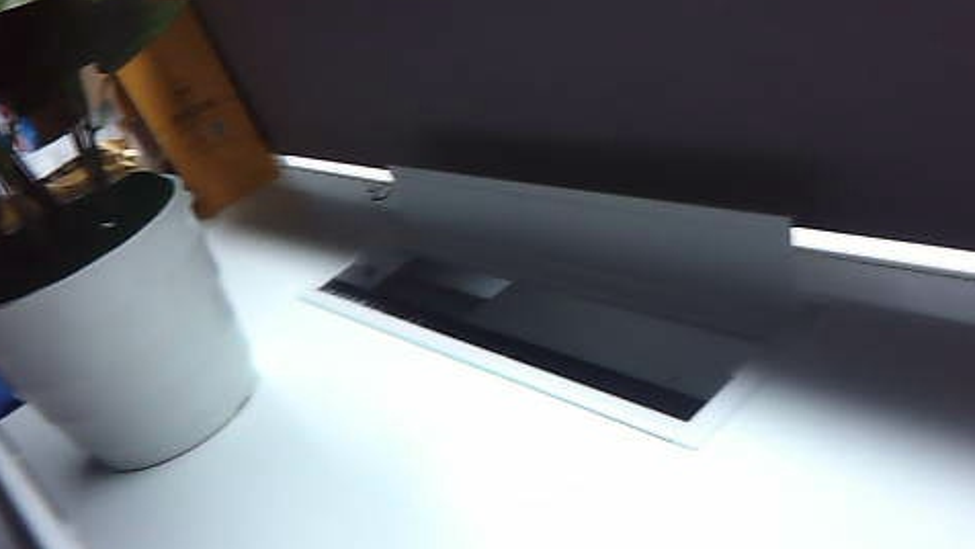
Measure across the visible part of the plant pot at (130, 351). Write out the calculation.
Actual size ≈ 12.3 cm
Edges: (39, 409), (219, 283)
Size in pixels = sqrt((219 - 39)^2 + (409 - 283)^2) = 220 px
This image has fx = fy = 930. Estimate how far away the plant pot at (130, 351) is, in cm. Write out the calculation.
Distance from the camera = focal length * actual size / size in pixels = 930 * 12.3 / 220 = 52.0 cm
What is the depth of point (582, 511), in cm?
42.9
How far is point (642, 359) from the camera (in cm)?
50.9
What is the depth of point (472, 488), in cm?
47.0
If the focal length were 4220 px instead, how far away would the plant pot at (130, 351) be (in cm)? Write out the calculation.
Distance from the camera = focal length * actual size / size in pixels = 4220 * 12.3 / 220 = 235.9 cm
